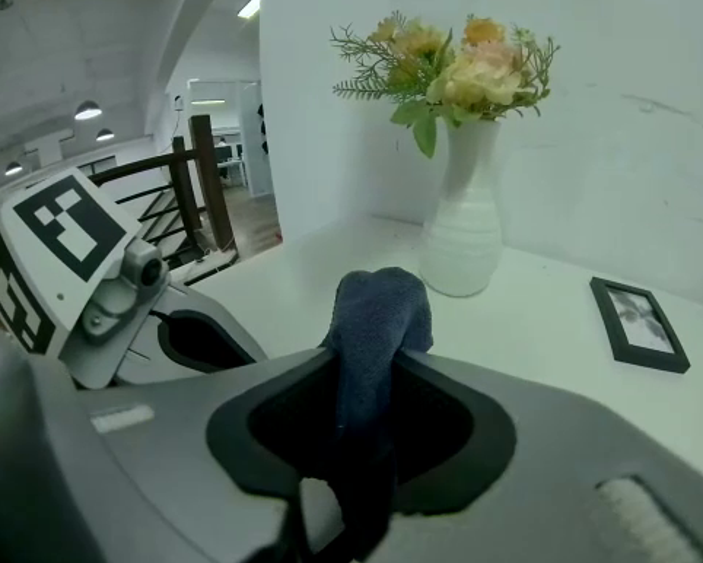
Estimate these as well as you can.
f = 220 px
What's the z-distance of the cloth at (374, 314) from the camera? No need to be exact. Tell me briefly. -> 0.11 m from the camera.
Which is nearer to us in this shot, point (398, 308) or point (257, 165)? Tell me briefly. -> Point (398, 308) is in front.
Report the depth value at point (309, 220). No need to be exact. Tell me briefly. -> Roughly 0.71 m from the viewpoint.
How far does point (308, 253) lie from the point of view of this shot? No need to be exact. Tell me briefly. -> 0.38 m.
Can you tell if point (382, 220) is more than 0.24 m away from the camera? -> yes
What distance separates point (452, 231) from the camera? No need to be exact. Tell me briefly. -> 0.21 m from the camera.
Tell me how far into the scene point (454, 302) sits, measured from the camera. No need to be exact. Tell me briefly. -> Close to 0.25 m.
